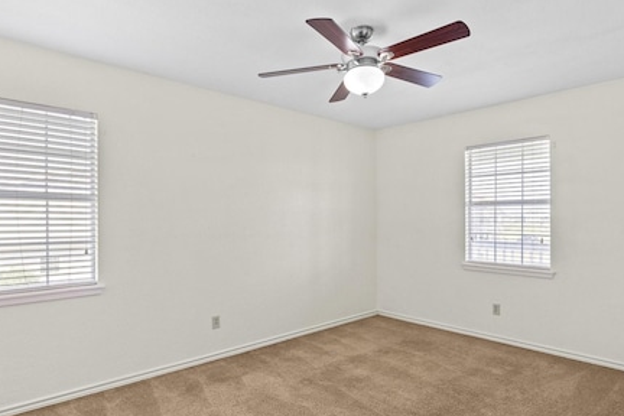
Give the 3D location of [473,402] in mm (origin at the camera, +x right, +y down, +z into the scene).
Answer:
(1167, 1405, 2887)

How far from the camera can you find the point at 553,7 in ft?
7.80

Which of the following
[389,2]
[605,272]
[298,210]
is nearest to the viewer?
[389,2]

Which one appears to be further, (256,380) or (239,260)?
(239,260)

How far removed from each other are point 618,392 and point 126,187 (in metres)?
4.18

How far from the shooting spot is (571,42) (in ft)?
9.25

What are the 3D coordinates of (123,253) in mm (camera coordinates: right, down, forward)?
(-1529, 378, 3483)

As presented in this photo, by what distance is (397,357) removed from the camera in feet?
12.7

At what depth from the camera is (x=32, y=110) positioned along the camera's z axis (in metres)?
3.09

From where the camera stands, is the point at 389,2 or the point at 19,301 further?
the point at 19,301

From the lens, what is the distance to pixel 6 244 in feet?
9.71

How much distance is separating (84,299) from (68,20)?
1.96 m

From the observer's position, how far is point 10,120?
3008 mm

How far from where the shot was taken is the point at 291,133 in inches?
185

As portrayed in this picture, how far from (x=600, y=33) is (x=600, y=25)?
14 cm

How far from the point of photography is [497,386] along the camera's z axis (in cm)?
315

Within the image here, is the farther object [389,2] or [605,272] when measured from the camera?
[605,272]

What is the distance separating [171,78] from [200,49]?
2.51ft

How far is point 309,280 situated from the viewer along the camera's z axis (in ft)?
15.7

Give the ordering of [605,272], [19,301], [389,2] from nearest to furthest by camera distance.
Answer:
[389,2] → [19,301] → [605,272]

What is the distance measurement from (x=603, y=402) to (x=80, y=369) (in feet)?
12.7

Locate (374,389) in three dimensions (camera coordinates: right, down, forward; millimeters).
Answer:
(497, 1422, 3178)

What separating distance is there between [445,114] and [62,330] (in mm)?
4261
